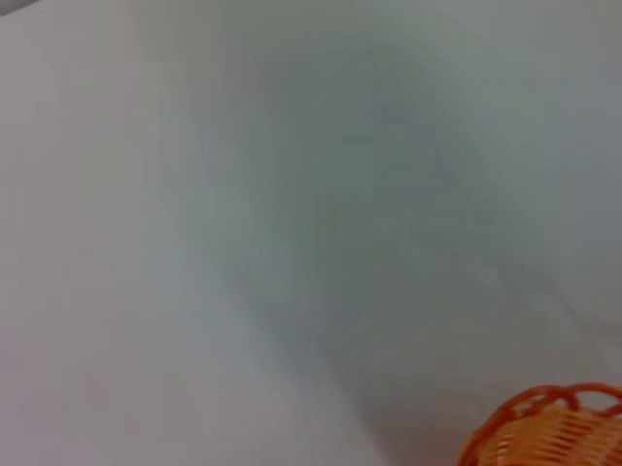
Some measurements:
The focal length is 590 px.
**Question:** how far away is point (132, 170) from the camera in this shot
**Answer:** about 26.2 centimetres

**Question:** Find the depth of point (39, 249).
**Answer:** about 24.3 centimetres

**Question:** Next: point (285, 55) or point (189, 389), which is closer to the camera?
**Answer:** point (189, 389)

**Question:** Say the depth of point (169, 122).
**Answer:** about 27.4 centimetres

